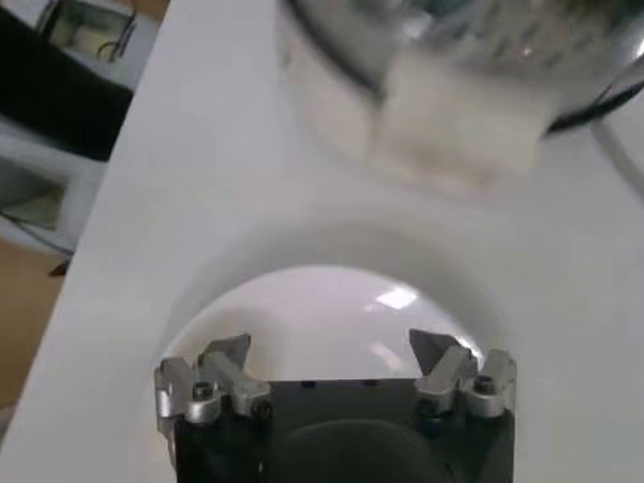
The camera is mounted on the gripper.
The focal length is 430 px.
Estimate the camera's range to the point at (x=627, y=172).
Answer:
Roughly 43.1 cm from the viewpoint.
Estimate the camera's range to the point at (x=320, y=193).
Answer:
Roughly 40.7 cm from the viewpoint.
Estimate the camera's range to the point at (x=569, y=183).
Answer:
Roughly 42.6 cm from the viewpoint.
